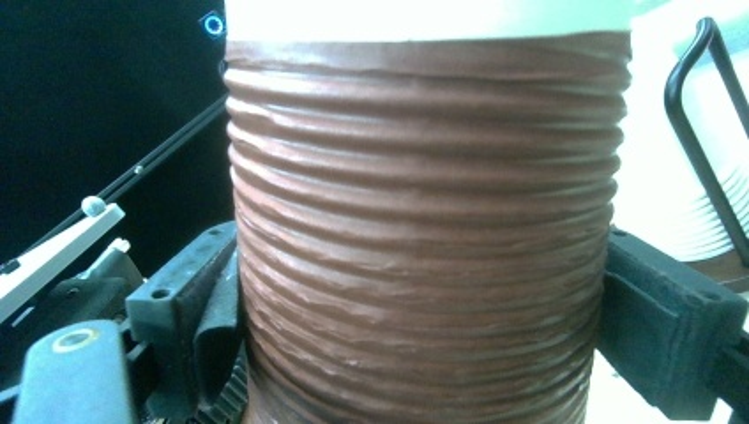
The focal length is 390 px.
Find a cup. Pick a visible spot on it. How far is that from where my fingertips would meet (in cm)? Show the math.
Where the fingertips would meet: pixel (404, 234), depth ≈ 11.2 cm
Cup: pixel (424, 219), depth ≈ 5.2 cm
Ahead = object depth − fingertip depth = 5.2 − 11.2 = -6.0 cm
Right of the fingertips ≈ -0.2 cm
Down from the fingertips ≈ -0.5 cm
Straight-line distance = √(ahead² + right² + down²) = √((-6.0)² + (-0.2)² + (-0.5)²) = 6.0 cm
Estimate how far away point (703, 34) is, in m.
0.175
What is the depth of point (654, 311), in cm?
6.6
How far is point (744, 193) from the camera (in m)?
0.207
